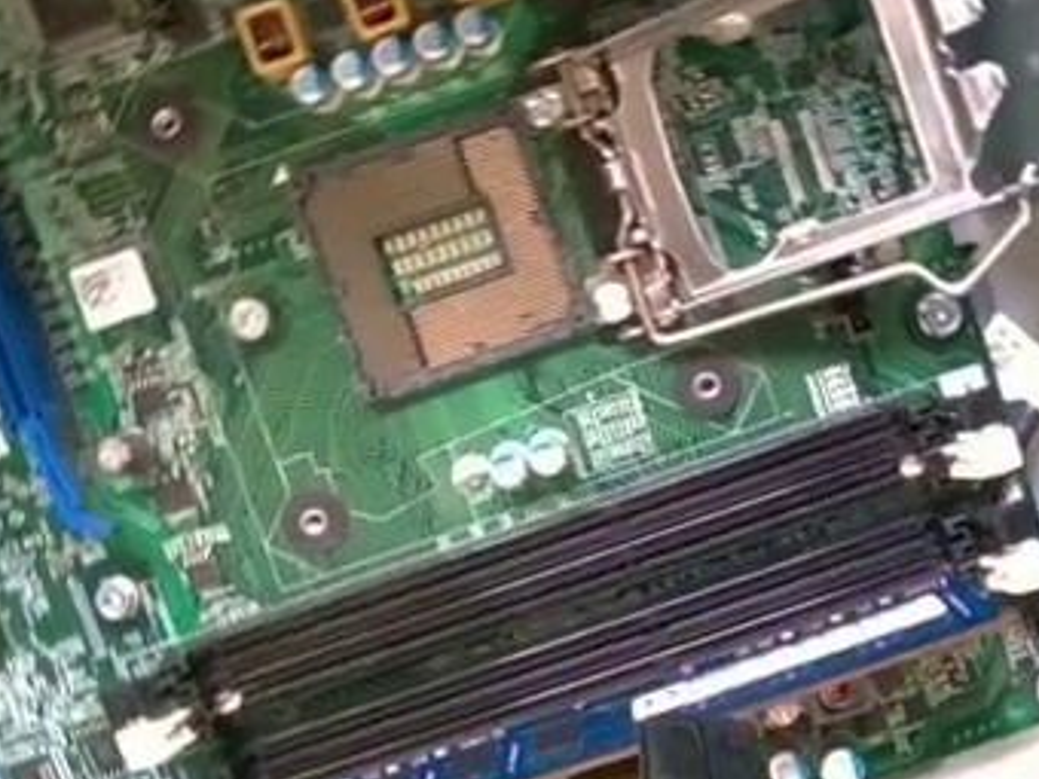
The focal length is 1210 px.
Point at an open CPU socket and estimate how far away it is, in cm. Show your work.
Pixel: (435, 264)
Endpoints: (403, 146), (481, 364)
Size in the image = √((481 - 403)² + (364 - 146)²) = 232 px
True size ≈ 4.0 cm
Distance from the camera = focal length · true size / size in the image = 1210 · 4.0 / 232 = 20.9 cm
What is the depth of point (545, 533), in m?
0.213
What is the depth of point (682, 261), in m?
0.206
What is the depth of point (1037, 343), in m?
0.226
